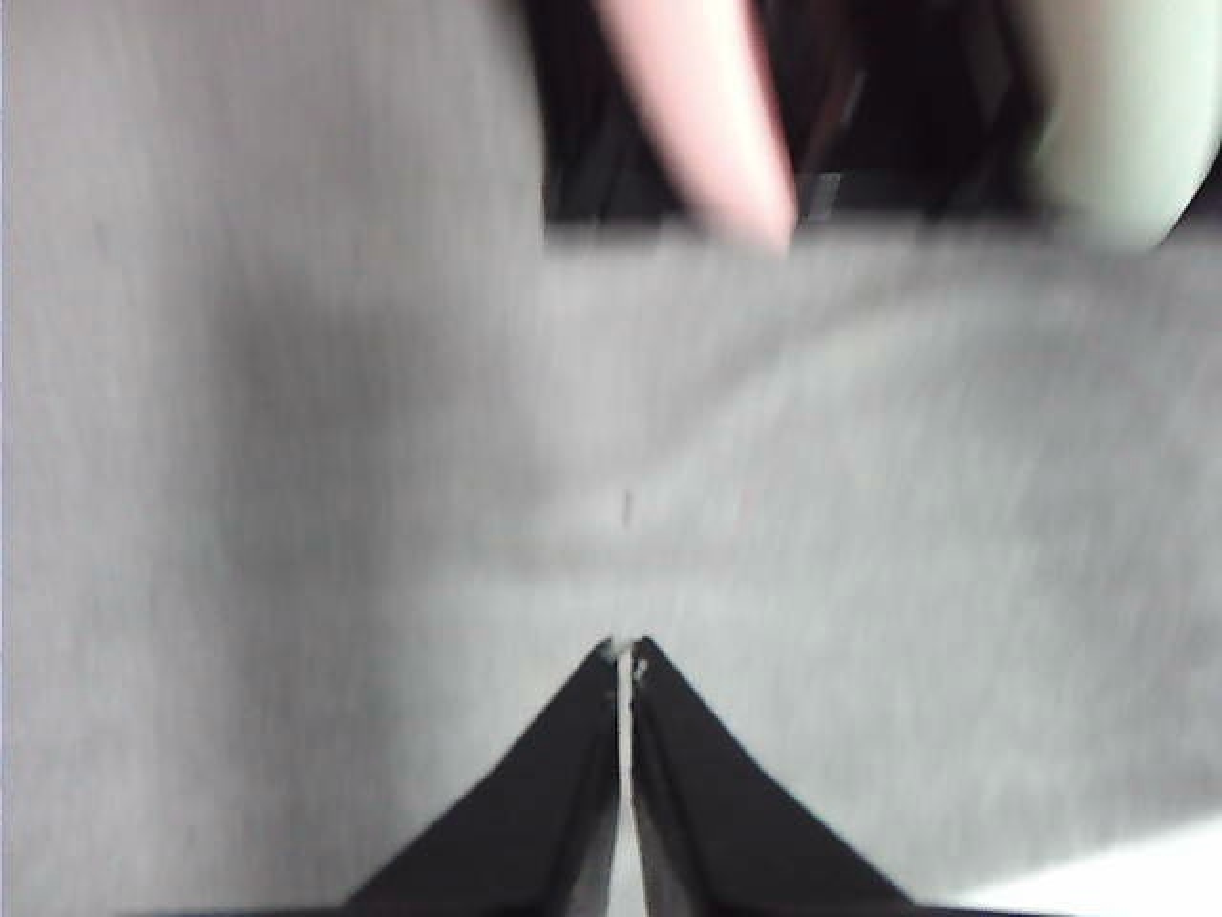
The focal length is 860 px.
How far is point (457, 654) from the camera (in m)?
0.267
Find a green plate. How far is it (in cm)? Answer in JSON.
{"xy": [1127, 115], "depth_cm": 24.7}
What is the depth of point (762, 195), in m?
0.231
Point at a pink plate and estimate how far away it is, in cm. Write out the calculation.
Pixel: (697, 106)
Opposite edges: (649, 137), (774, 104)
Size in the image = √((774 − 649)² + (137 − 104)²) = 129 px
True size ≈ 3.3 cm
Depth = focal length × true size ÷ size in the image = 860 × 3.3 ÷ 129 = 22.0 cm
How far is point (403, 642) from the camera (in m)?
0.263
